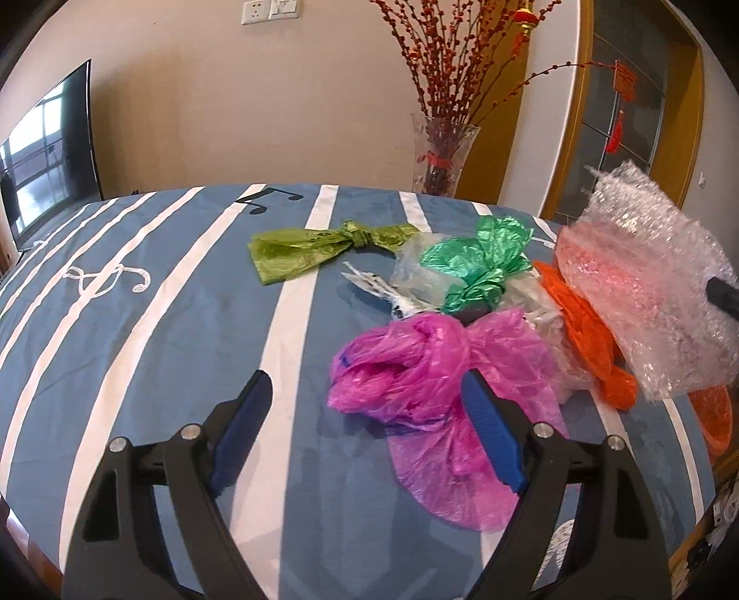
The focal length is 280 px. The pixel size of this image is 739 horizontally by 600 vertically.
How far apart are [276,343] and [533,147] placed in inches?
37.63

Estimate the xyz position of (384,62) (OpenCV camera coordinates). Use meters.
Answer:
(0.047, -0.660, 0.575)

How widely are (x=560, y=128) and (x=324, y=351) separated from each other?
1.010 m

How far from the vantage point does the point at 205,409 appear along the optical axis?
0.486 ft

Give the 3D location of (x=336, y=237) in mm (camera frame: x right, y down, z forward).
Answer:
(-32, -66, 290)

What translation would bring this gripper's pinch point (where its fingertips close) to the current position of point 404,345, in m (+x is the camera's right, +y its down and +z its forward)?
(0.021, -0.011, 0.022)

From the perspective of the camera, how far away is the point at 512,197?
836 mm

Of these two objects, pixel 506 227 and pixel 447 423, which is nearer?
pixel 447 423

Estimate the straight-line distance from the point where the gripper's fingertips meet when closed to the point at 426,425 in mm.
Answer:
46

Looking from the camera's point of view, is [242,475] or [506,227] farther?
[506,227]

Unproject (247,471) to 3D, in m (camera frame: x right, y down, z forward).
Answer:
(-0.066, 0.093, 0.125)

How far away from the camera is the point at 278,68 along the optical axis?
57.0cm

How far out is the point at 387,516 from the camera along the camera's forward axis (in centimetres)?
11.5

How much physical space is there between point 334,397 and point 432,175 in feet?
1.596

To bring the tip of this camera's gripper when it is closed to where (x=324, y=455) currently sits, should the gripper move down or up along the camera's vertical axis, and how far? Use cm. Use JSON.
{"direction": "down", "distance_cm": 5.0}

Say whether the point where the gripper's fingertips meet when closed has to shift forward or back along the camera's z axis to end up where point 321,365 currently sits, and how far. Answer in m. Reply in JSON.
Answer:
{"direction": "forward", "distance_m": 0.055}

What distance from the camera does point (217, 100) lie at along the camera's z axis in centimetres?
61.1

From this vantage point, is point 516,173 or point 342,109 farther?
point 516,173

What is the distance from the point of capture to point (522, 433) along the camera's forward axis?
2.74 inches

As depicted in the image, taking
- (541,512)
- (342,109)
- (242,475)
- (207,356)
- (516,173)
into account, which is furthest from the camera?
(516,173)

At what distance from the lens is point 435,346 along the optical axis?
139 mm

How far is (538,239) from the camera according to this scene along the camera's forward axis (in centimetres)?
39.2

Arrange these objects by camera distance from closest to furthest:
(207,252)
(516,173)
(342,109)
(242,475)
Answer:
(242,475), (207,252), (342,109), (516,173)

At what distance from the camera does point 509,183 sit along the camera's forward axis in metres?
0.803

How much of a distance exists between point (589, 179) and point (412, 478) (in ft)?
5.194

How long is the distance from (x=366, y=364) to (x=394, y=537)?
9.8cm

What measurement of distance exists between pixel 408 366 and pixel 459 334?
0.033m
